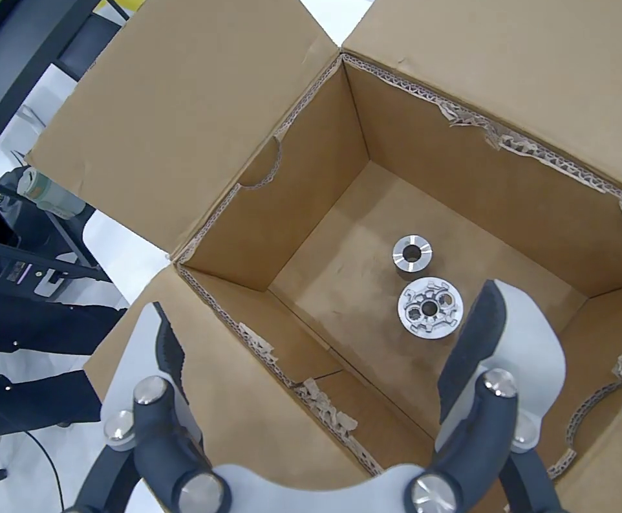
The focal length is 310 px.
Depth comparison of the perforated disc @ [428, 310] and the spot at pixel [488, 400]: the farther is the perforated disc @ [428, 310].
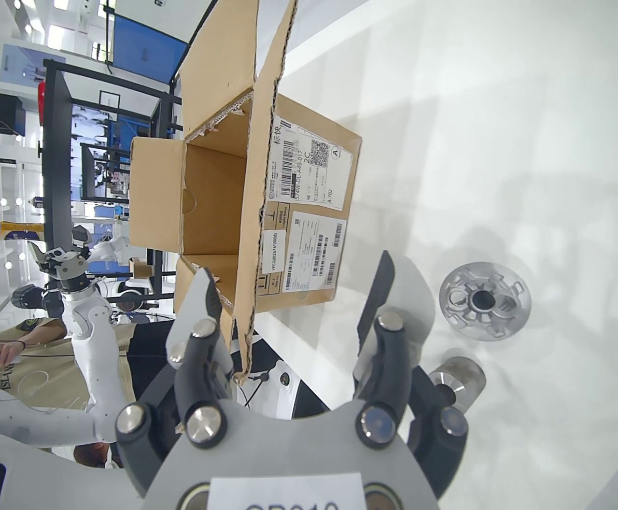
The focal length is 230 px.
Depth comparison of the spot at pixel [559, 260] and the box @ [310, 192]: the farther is the box @ [310, 192].
